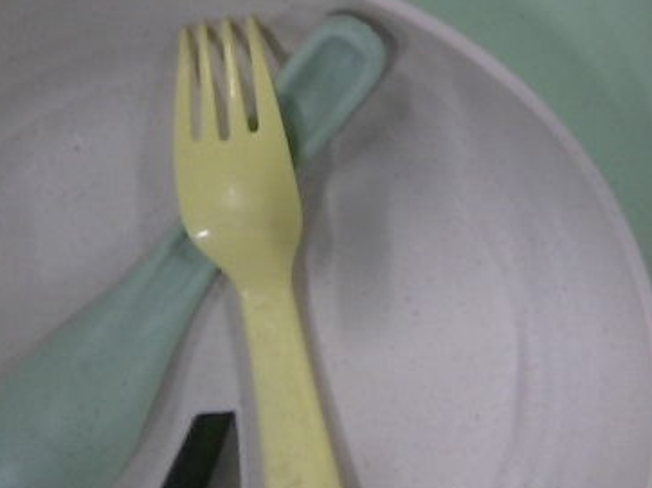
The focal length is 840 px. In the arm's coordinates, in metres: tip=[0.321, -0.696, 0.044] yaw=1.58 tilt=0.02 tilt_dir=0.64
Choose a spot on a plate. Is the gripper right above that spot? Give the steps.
Plate: at (489, 321)
Where the gripper would land: (434, 370)
Offset right in the image: about 0.013 m
Offset up in the image: about 0.011 m
Image right, in the arm's axes = (cos(yaw), sin(yaw)) = (cos(1.58), sin(1.58)) = (-0.009, 1.000)
Image up, in the arm's axes = (-sin(yaw), cos(yaw)) = (-1.000, -0.009)
Move = offset right * image right + offset up * image up = 0.013 * (-0.009, 1.000) + 0.011 * (-1.000, -0.009) = (-0.011, 0.013) m
New position = tip + move = (0.321, -0.696) + (-0.011, 0.013) = (0.310, -0.683) m
Distance to move = sqrt((-0.011)^2 + 0.013^2) = 0.017 m
Lined up (within 0.02 m)? 0.017 < 0.02, so yes
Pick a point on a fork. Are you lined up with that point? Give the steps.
Fork: at (242, 224)
Where the gripper would land: (434, 370)
Offset right in the image: about -0.041 m
Offset up in the image: about 0.039 m
Image right, in the arm's axes = (cos(yaw), sin(yaw)) = (cos(1.58), sin(1.58)) = (-0.009, 1.000)
Image up, in the arm's axes = (-sin(yaw), cos(yaw)) = (-1.000, -0.009)
Move = offset right * image right + offset up * image up = -0.041 * (-0.009, 1.000) + 0.039 * (-1.000, -0.009) = (-0.039, -0.041) m
New position = tip + move = (0.321, -0.696) + (-0.039, -0.041) = (0.282, -0.737) m
Distance to move = sqrt((-0.039)^2 + (-0.041)^2) = 0.057 m
Lined up (within 0.02 m)? 0.057 >= 0.02, so no
